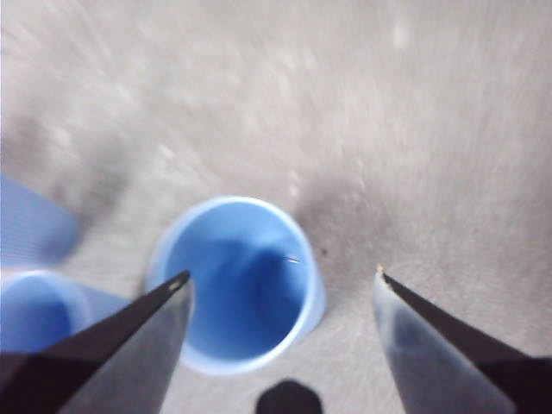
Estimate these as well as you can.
What distance is there between the spot at (201, 154) and the spot at (486, 310) (inches)? Use a full sentence.
distance from the spot at (201, 154) to the spot at (486, 310) is roughly 9.6 inches

If I'm looking through this camera, how far away is the spot at (201, 154) (inches)? Use a full sentence.
From where the picture was taken, the spot at (201, 154) is about 13.3 inches away.

From this vantage point, how far off is the spot at (486, 310) (inches)? Use a full sentence.
Along the camera's viewing axis, the spot at (486, 310) is 9.6 inches out.

By how much does the camera's distance to the spot at (353, 324) exceed its distance to the spot at (514, 378) (inches)? Use a full sentence.
The additional distance from the camera to the spot at (353, 324), beyond the spot at (514, 378), is 7.8 inches.

depth of the spot at (274, 73)
I need it in inches. Use a full sentence.
Relative to the camera, the spot at (274, 73) sits at a depth of 13.3 inches.

Depth reading at the spot at (25, 220) (inches)? Use a full sentence.
Along the camera's viewing axis, the spot at (25, 220) is 11.7 inches out.

